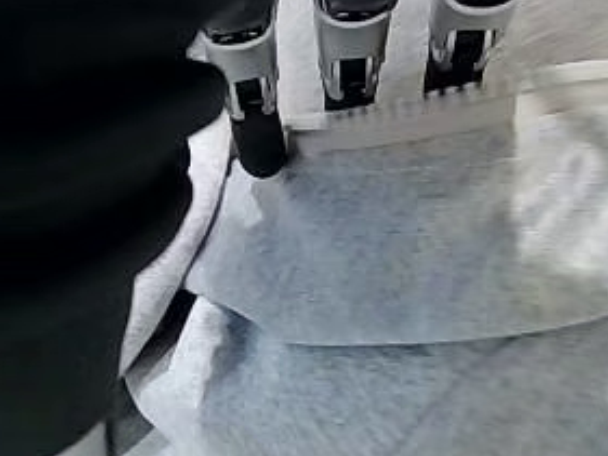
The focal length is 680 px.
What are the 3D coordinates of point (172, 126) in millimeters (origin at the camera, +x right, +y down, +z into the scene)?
(-12, -10, 64)

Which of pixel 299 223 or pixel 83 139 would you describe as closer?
pixel 83 139

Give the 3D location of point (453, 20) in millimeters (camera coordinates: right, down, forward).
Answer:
(33, -47, 154)

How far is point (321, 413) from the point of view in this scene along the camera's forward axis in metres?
0.172

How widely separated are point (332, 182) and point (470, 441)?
0.076 meters

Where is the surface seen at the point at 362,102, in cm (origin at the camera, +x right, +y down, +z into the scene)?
(1.5, -3.3, 18.1)

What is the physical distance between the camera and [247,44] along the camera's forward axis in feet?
0.478

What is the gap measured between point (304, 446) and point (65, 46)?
0.457ft

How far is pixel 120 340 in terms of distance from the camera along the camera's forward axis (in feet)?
0.247

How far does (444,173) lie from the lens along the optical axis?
0.179m

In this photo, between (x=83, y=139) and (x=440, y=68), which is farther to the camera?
(x=440, y=68)

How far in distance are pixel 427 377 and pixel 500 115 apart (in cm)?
7.0

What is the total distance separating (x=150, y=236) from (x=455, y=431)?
0.113 metres

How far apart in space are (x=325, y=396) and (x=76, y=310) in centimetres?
11.9

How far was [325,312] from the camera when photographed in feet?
0.576

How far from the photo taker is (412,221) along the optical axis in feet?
0.580

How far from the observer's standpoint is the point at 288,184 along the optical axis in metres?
0.196

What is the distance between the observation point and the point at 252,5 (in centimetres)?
12.8

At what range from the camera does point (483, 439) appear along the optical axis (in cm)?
15.5

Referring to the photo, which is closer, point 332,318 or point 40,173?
point 40,173

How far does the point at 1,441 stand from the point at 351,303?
0.115 m
